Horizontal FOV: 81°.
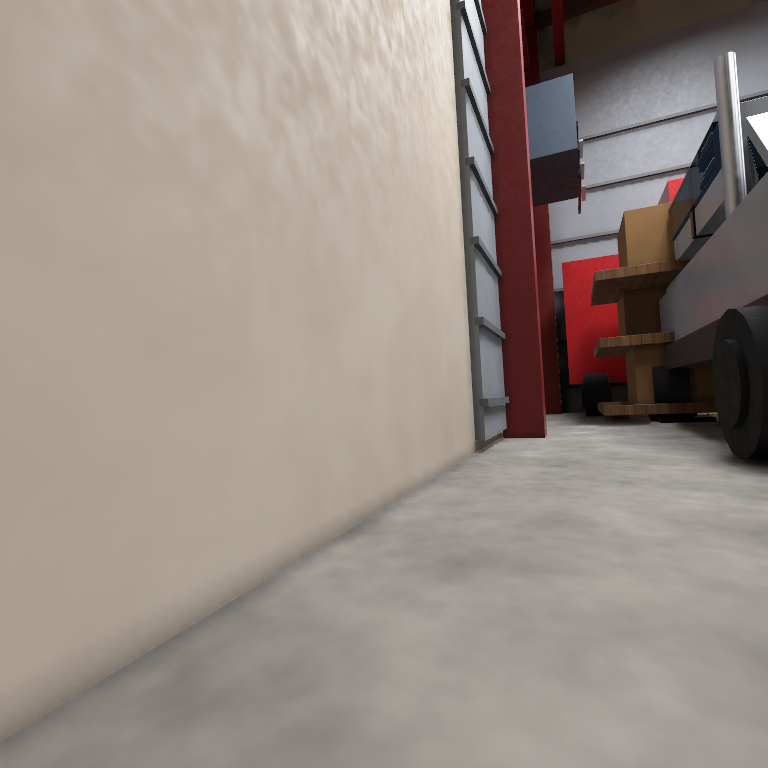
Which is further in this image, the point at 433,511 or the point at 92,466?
the point at 433,511

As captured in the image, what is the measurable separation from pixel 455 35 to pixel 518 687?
220.9cm

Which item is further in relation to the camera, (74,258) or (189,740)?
(74,258)

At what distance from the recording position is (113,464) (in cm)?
39.7

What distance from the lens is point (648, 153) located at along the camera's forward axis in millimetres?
4327

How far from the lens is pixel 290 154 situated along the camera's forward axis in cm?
68.5

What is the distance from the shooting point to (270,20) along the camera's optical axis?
25.90 inches

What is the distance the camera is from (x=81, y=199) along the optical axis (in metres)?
0.385

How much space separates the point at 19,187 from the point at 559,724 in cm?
54.8

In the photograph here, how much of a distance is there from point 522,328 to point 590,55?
4252 mm

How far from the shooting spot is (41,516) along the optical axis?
34.2 cm

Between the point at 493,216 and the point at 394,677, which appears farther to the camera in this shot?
the point at 493,216

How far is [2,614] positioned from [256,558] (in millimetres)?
273

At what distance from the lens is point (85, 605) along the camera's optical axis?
36.7 centimetres

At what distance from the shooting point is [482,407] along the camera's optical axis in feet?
5.728

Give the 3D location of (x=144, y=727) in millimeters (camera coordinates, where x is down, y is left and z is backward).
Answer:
(243, 169, -317)

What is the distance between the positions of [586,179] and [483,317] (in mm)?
3722

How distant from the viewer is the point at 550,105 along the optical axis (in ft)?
10.729

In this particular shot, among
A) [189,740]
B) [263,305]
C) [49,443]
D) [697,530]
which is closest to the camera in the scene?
[189,740]

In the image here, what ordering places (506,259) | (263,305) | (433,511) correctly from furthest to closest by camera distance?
1. (506,259)
2. (433,511)
3. (263,305)

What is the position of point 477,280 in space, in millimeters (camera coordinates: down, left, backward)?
(-414, -374, -1790)

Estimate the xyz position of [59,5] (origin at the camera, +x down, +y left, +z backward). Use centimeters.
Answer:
(-31.9, 27.4, -37.8)

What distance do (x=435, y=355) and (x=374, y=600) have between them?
0.906 m
